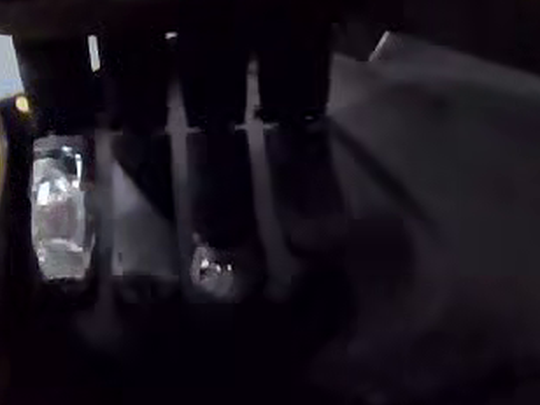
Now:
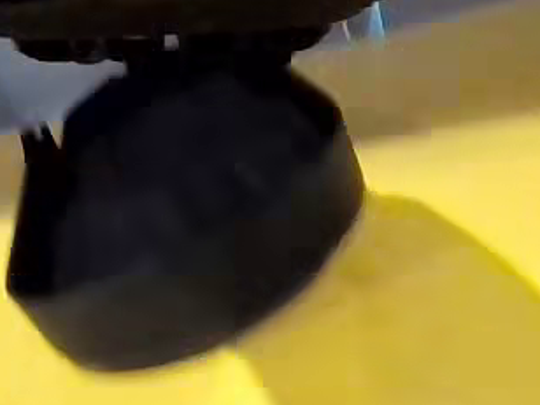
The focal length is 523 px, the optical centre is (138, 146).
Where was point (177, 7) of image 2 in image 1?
on the gripper
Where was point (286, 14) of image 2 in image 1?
on the gripper
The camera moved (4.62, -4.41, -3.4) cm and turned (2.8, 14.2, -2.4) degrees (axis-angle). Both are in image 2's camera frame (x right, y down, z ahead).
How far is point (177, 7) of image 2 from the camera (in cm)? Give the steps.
In image 1: it moves with the camera, so can't triangulate
Depth by eye ≈ 6.6 cm
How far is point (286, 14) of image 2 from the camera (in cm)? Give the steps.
In image 1: it moves with the camera, so can't triangulate
Depth by eye ≈ 7.2 cm
